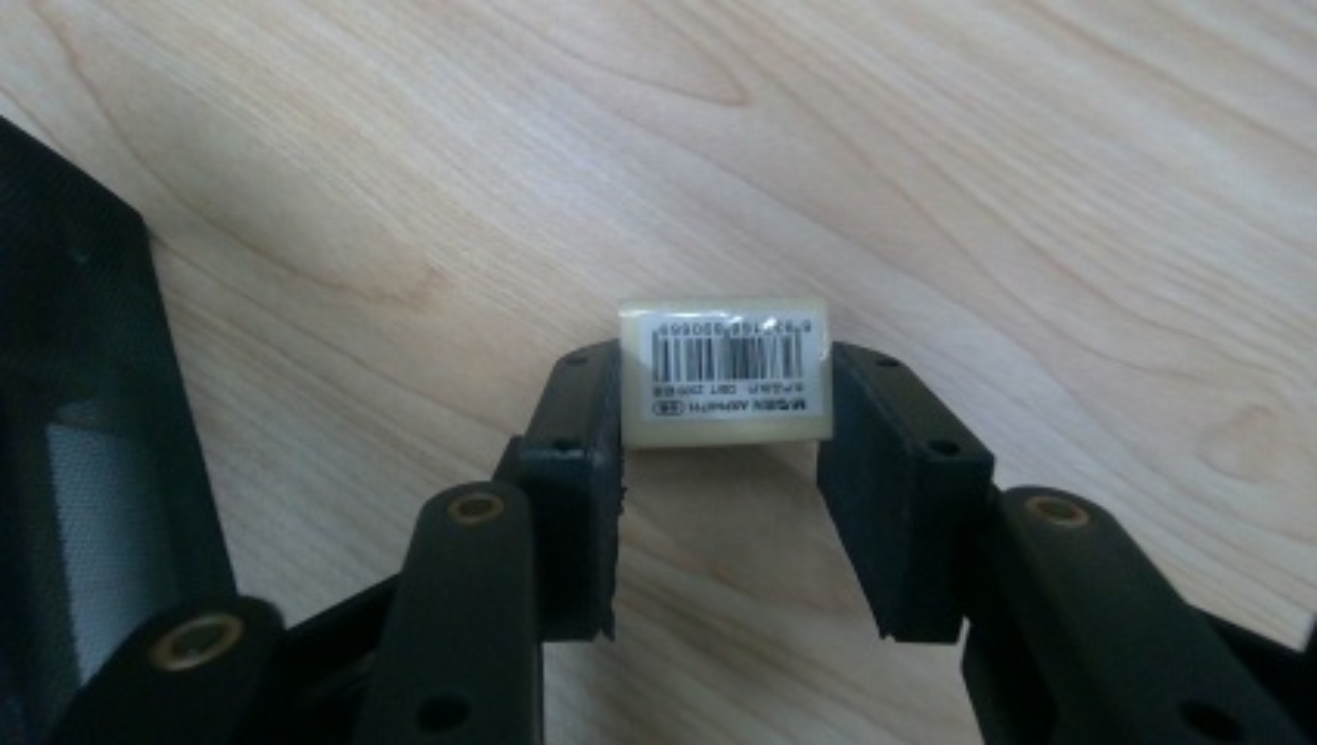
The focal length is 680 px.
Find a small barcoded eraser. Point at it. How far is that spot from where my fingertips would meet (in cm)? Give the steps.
Where the fingertips would meet: pixel (710, 411), depth: about 11.2 cm
Small barcoded eraser: pixel (725, 358), depth: about 10.8 cm
Ahead = object depth - fingertip depth = 10.8 - 11.2 = -0.4 cm
Right of the fingertips: about 0.2 cm
Down from the fingertips: about -0.9 cm
Straight-line distance = sqrt(ahead^2 + right^2 + down^2) = sqrt((-0.4)^2 + 0.2^2 + (-0.9)^2) = 1.0 cm
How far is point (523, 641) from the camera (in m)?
0.054
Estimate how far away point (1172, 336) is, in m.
0.118
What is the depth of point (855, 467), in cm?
8.5
